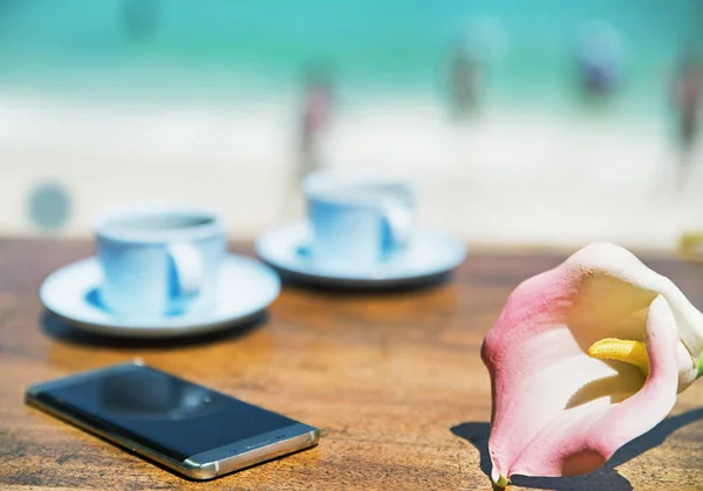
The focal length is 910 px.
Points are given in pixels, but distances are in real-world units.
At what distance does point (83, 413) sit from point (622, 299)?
1.09 feet

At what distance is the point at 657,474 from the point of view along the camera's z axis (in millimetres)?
518

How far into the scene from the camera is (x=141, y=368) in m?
0.65

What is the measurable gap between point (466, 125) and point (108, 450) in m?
4.43

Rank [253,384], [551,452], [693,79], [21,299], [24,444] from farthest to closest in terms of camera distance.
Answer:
[693,79] > [21,299] > [253,384] > [24,444] > [551,452]

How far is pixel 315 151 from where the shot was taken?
434cm

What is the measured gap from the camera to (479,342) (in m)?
0.75

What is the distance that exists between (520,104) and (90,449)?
497 cm

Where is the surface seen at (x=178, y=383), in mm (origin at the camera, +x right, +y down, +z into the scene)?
(-118, 94, 621)

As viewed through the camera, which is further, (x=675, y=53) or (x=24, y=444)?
(x=675, y=53)

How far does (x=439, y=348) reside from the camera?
74cm

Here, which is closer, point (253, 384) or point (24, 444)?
point (24, 444)

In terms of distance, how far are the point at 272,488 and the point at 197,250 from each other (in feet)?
0.96

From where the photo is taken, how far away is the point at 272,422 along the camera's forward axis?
21.7 inches

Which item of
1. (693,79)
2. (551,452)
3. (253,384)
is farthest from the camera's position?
(693,79)

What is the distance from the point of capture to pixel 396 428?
0.58 m

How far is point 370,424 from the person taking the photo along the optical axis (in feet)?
1.91

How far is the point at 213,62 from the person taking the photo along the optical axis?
18.4 ft

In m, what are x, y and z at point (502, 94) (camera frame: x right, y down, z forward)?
(0.89, -0.89, 5.35)

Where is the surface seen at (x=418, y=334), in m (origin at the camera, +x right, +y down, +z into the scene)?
(0.06, 0.08, 0.78)

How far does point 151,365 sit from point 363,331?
0.19 m

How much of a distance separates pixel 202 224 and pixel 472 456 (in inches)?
14.0

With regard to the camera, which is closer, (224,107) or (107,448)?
(107,448)
